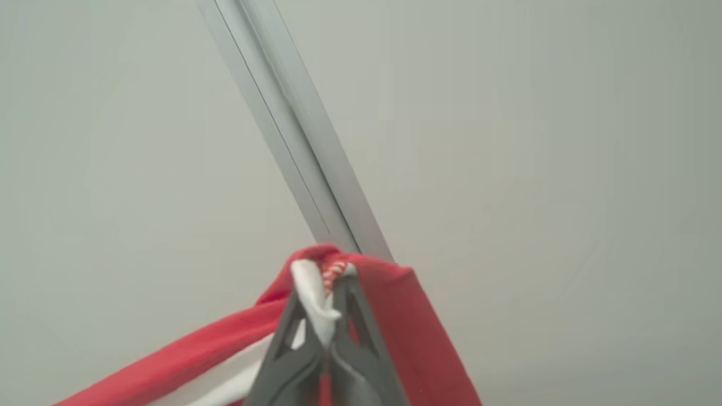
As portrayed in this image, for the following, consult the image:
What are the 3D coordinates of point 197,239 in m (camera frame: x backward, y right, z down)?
(-0.501, -0.192, 0.042)

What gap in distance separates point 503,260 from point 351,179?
161 mm

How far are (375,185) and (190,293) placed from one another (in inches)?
10.76

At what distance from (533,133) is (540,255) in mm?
106

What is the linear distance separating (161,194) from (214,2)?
214 mm

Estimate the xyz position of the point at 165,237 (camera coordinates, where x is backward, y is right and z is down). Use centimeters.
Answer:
(-51.1, -23.5, 4.1)

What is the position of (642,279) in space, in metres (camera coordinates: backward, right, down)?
(-0.383, 0.236, 0.065)

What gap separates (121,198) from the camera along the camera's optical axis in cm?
51.8

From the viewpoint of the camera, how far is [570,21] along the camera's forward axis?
359 mm

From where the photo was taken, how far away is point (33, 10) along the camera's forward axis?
495 mm

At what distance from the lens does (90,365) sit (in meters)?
0.598

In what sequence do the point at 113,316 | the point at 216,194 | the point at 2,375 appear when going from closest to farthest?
the point at 216,194
the point at 113,316
the point at 2,375

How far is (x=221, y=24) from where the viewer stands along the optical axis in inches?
17.27

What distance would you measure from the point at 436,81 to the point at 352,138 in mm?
89

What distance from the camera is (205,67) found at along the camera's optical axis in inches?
17.82

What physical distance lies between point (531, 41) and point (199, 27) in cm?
30.8

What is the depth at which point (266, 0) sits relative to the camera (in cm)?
42.2

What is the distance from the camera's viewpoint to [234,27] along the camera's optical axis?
436 mm

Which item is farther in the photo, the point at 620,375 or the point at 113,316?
the point at 113,316

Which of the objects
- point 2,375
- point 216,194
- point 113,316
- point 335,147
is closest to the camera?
point 335,147

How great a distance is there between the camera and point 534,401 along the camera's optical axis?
43.6 centimetres

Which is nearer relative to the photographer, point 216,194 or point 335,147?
point 335,147

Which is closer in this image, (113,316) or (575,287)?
(575,287)
